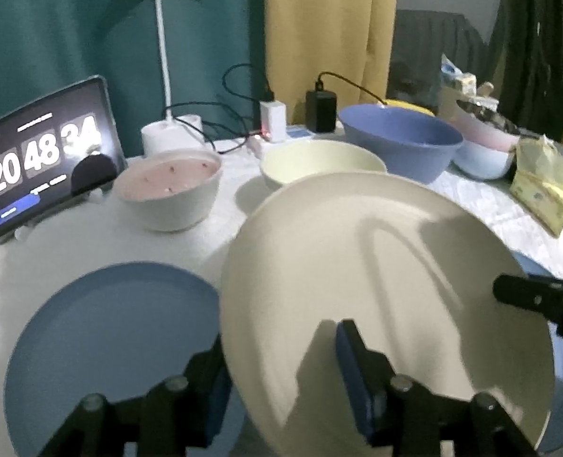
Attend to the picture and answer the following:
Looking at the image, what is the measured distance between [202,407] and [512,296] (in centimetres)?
17.1

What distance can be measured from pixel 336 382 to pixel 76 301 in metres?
0.218

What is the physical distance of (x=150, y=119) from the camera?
410 mm

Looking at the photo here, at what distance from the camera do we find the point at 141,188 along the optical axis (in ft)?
1.023

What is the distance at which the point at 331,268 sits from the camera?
0.152m

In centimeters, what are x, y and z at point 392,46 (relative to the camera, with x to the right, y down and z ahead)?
(29.8, -51.0, 64.4)

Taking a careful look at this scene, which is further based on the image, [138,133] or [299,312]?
[138,133]

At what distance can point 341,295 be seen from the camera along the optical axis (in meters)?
0.143

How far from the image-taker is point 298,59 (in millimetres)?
410

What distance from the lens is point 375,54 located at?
0.423m

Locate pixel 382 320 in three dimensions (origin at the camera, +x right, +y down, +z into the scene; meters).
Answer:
(0.052, 0.047, 0.139)

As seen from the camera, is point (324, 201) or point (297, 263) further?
point (324, 201)

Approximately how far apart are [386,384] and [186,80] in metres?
0.462

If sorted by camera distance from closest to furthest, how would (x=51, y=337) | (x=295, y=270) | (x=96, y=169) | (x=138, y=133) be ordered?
(x=295, y=270), (x=51, y=337), (x=96, y=169), (x=138, y=133)

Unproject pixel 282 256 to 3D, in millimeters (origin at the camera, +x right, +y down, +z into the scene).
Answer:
(0, 14, 143)

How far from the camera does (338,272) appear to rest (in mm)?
152

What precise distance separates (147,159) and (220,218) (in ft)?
0.391

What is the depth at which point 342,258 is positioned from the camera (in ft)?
0.515

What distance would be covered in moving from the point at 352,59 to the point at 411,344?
1.509ft

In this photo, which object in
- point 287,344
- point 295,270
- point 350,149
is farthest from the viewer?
point 350,149

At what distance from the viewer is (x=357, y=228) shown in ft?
0.559

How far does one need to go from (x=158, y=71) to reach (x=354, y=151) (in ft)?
1.027

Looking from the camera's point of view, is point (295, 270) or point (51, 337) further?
point (51, 337)
